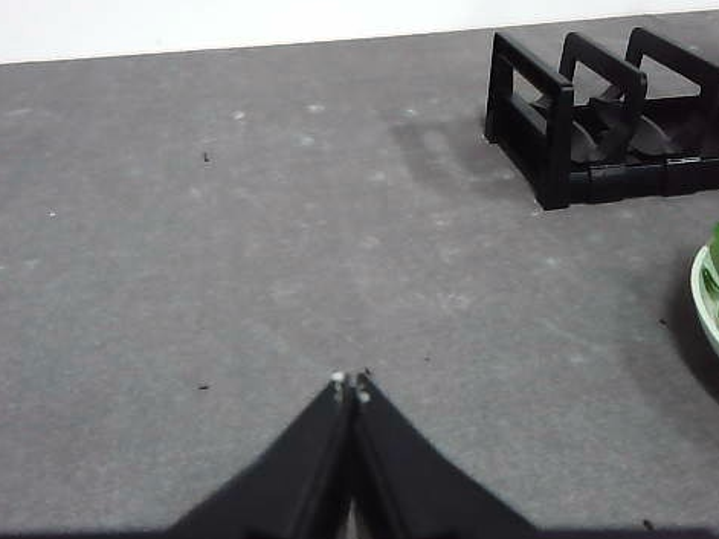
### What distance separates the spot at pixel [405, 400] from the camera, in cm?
Approximately 29.8 centimetres.

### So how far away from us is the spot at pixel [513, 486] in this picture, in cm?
26.1 centimetres or so.

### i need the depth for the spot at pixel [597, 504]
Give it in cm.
Maybe 25.4 centimetres.

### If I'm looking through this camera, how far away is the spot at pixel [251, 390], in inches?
I'd say 12.0 inches.

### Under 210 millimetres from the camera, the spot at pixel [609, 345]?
No

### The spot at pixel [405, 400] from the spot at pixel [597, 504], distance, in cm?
Approximately 8.4 centimetres.

